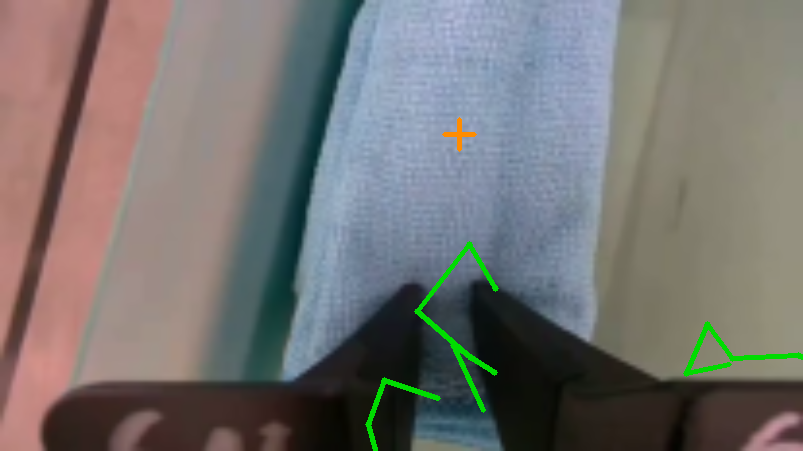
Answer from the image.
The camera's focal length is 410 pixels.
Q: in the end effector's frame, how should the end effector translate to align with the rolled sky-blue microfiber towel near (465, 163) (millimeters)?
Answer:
Right: 5 millimeters / up: 37 millimeters
